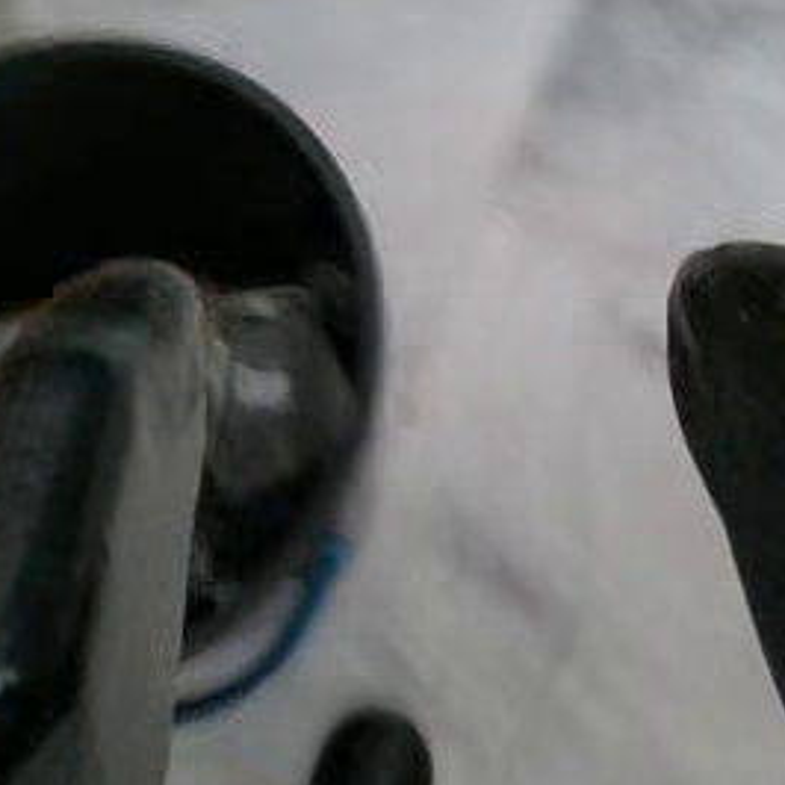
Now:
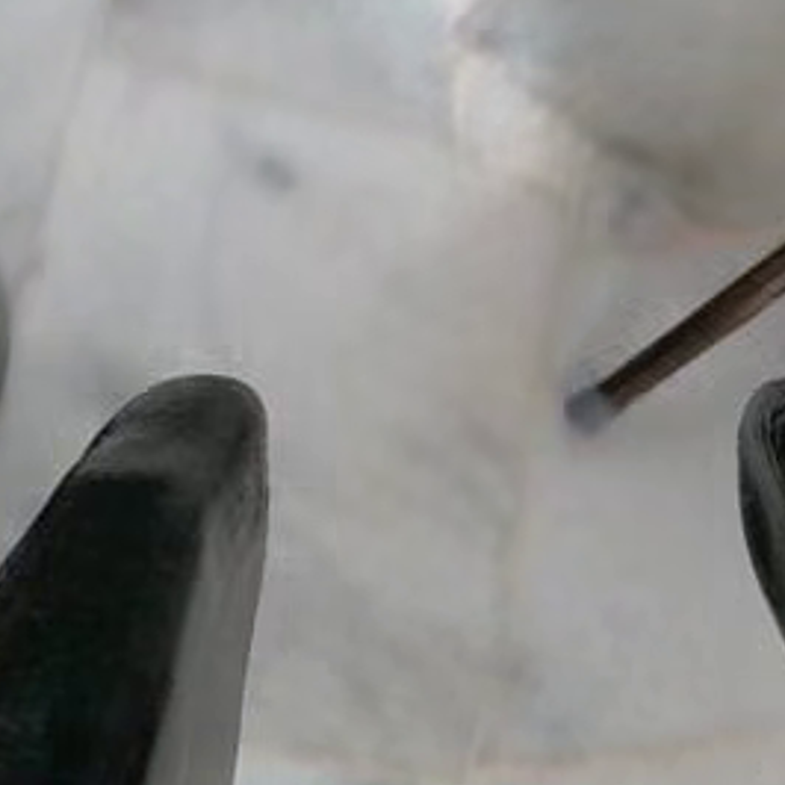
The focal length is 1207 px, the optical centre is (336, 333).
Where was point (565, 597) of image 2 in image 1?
out of view
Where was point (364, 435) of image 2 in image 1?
[712, 623]
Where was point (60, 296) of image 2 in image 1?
[430, 439]
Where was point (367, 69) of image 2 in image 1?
hidden
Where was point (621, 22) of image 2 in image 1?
out of view
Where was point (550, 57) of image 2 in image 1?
out of view
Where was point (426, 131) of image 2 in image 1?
out of view
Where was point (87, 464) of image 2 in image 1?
on the gripper
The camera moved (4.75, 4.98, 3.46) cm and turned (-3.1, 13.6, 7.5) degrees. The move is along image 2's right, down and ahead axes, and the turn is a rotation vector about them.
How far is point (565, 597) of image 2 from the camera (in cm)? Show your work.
Match in image 1: out of view, so can't triangulate
Estimated depth ≈ 68.2 cm
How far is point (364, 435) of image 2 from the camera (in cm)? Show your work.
Match in image 1: (712, 623)
Lens distortion: small
Corrected for the turn = (712, 623) rotated by (3.1, -13.6, -7.5) degrees = (441, 513)
Disparity in y = 513 - 435 = 78 px
Pixels from centre = 513 - 333 = 180 px
Depth = (focal length × move down - pixels from centre × move ahead) / disparity = (1207 × 4.98 - 180 × 3.46) / 78 = (6010.86 - 622.8) / 78 = 5388.06 / 78 = 69.1 cm
